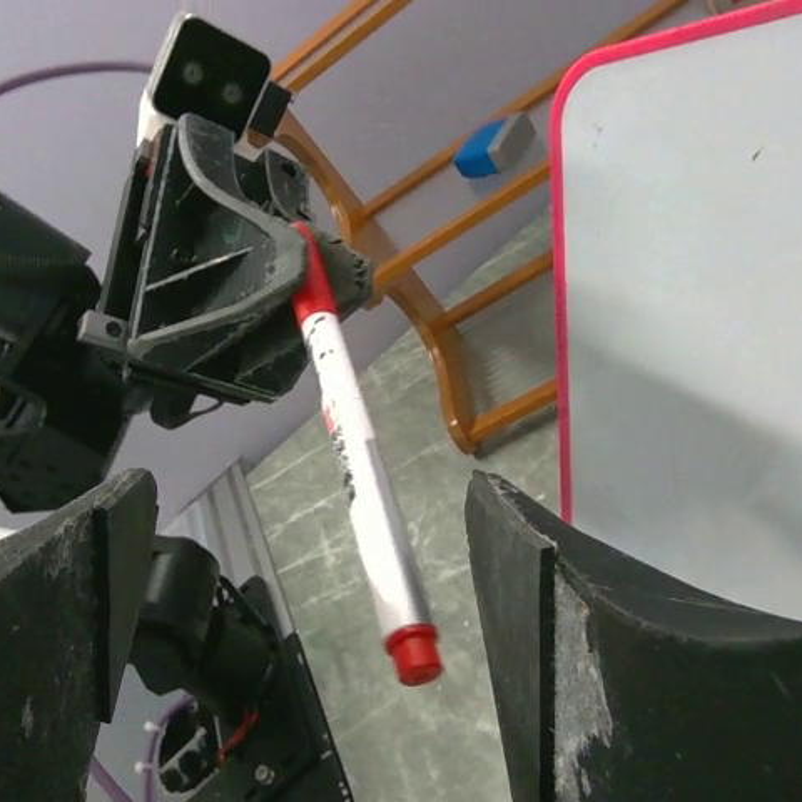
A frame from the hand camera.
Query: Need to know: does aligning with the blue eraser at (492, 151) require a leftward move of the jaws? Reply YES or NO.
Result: NO
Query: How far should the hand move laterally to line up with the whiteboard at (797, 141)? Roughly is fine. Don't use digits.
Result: Right: fourteen centimetres
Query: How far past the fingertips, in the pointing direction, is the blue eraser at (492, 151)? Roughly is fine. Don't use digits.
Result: Thirty-eight centimetres
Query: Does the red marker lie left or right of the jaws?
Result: Right
